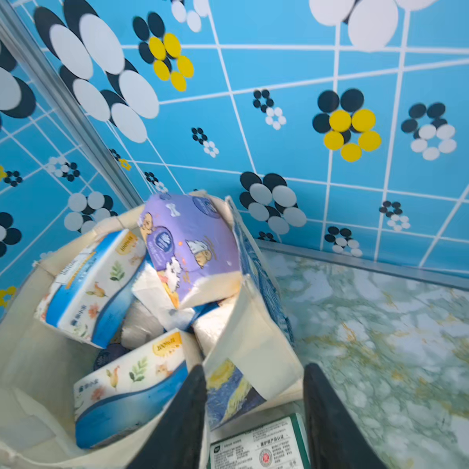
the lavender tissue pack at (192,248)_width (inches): 4
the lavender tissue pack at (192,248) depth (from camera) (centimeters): 30
